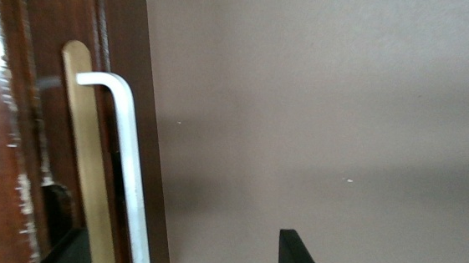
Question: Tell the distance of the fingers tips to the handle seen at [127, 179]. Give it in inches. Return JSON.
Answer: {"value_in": 2.5}

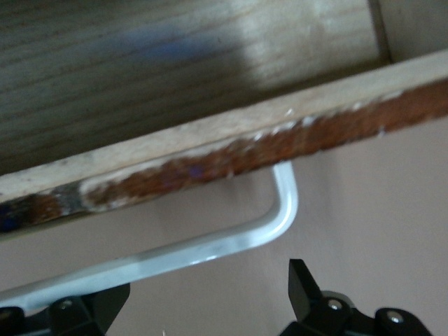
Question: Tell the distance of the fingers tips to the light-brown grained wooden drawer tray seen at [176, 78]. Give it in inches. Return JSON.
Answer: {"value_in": 6.4}

